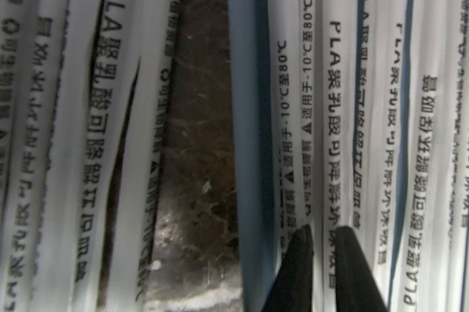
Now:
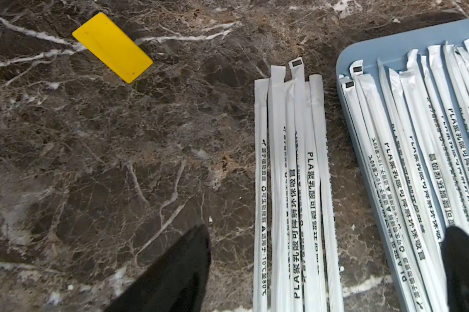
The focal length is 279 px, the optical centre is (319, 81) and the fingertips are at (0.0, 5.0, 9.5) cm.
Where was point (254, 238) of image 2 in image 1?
out of view
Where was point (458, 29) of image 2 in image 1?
out of view
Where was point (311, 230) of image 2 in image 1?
[78, 185]
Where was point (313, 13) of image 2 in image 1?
out of view
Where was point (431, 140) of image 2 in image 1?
[441, 46]
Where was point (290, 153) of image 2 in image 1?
out of view
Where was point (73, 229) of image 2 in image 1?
out of view
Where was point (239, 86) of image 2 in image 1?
out of view
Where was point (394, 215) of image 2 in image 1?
[302, 190]
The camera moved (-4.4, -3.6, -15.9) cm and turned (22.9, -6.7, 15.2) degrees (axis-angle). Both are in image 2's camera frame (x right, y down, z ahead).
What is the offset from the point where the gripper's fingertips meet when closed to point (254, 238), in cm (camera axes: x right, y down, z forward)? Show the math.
In image 1: out of view, so can't triangulate
Depth ≈ 23.0 cm
Right of the camera ≈ -5.3 cm
Down from the camera ≈ 12.1 cm
From the fingertips = (right, down, depth) - fingertips = (-5.3, 12.1, 23.0) - (0.0, 5.0, 9.5) = (-5.3, 7.1, 13.5) cm
Between the fingers? no
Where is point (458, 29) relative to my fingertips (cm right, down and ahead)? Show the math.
In image 1: out of view, so can't triangulate
Depth ≈ 28.8 cm
Right of the camera ≈ 14.5 cm
Down from the camera ≈ -5.1 cm
From the fingertips = (right, down, depth) - fingertips = (14.5, -5.1, 28.8) - (0.0, 5.0, 9.5) = (14.5, -10.1, 19.3) cm
Between the fingers? no
